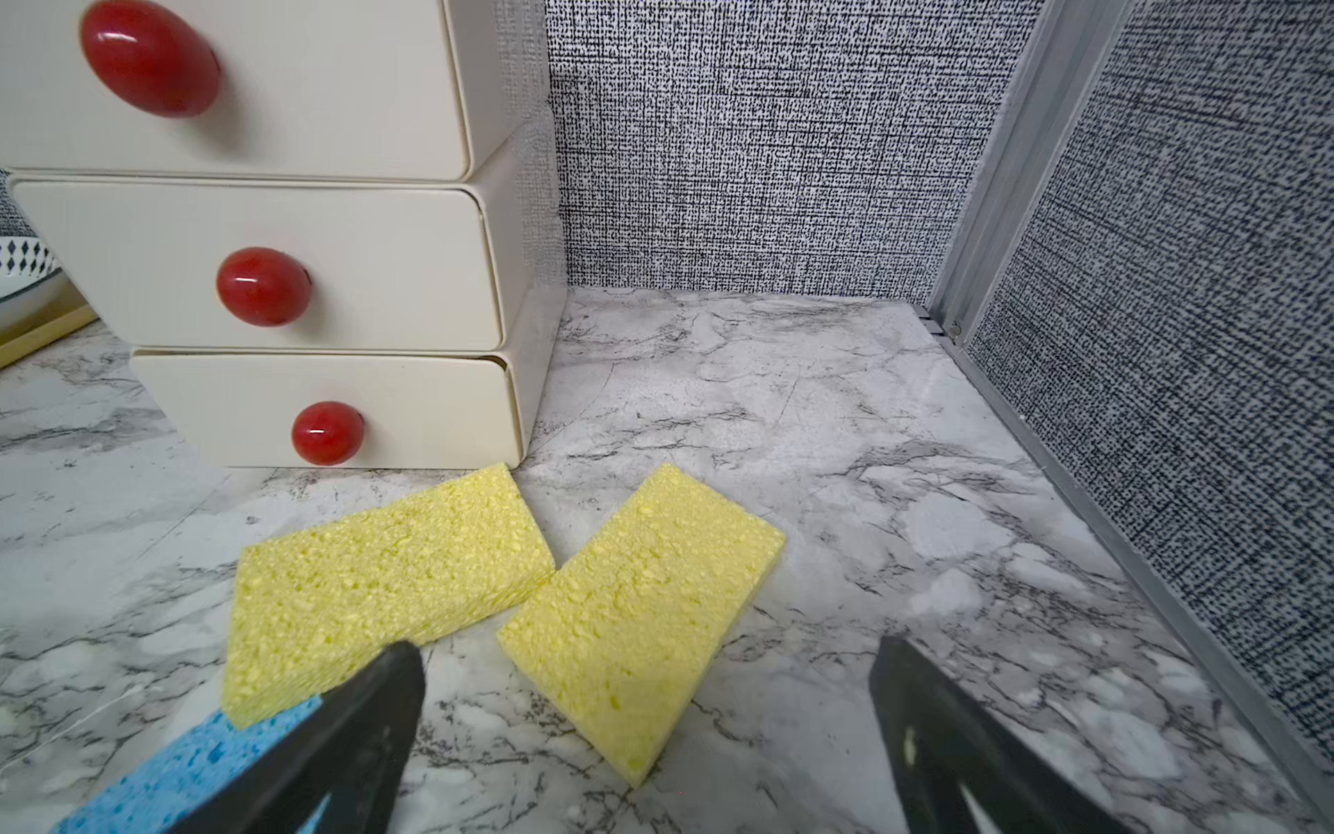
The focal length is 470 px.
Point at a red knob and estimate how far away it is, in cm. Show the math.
Location: (261, 276)
Opposite edges: (251, 324), (275, 250)
Size in pixels = sqrt((275 - 251)^2 + (324 - 250)^2) = 78 px
Physical size ≈ 2.9 cm
Depth = focal length * physical size / size in pixels = 470 * 2.9 / 78 = 17.5 cm
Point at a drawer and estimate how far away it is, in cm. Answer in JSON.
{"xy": [410, 256], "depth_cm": 19.2}
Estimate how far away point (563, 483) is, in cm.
27.1
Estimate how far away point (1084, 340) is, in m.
0.34
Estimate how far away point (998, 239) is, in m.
0.38
